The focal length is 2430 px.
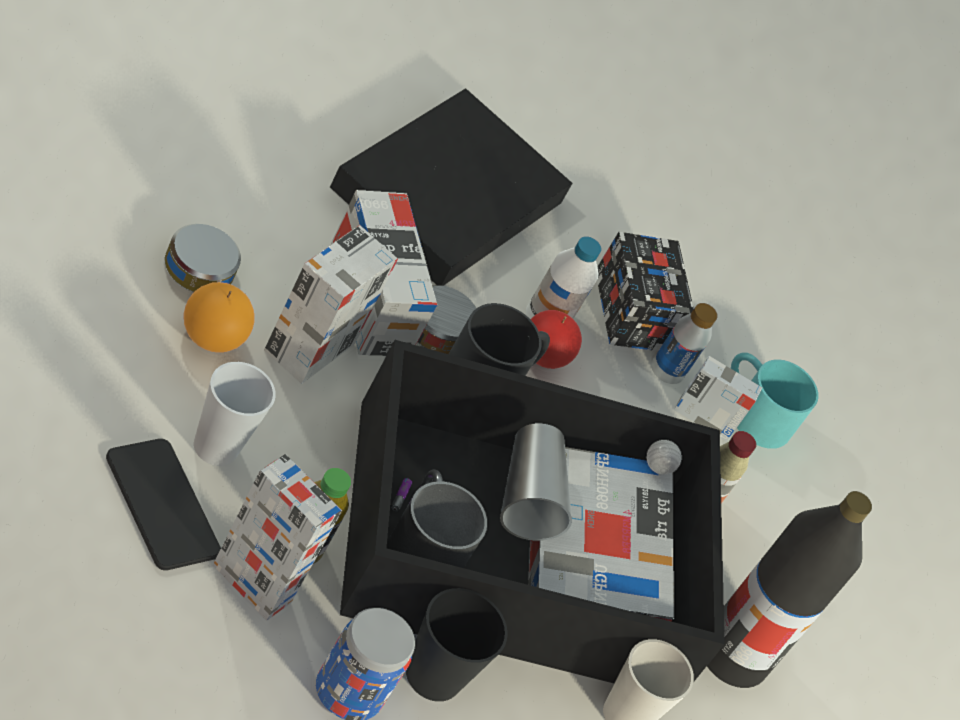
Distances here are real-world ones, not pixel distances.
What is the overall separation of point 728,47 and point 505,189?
1.868 ft

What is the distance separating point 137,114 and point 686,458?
0.792m

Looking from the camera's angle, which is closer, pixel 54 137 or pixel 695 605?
pixel 695 605

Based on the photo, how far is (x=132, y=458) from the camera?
2.647 metres

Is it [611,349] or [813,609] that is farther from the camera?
[611,349]

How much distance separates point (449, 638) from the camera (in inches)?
103.26

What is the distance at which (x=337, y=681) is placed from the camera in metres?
2.508

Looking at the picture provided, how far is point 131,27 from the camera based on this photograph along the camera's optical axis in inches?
120.85

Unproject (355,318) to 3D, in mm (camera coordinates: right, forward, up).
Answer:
(-143, 2793, 48)

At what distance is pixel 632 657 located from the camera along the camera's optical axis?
2630mm

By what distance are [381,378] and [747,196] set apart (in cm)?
75.8

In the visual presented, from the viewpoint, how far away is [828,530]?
101.57 inches

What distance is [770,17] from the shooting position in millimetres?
3555

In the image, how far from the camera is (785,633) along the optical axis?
8.783 ft

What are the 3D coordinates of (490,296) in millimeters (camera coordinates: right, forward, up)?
(13, 3003, 78)

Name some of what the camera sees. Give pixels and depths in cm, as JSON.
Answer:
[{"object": "bottle", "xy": [567, 280], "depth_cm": 292.6}]

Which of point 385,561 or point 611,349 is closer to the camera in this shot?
point 385,561

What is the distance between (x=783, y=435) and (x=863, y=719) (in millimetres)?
382
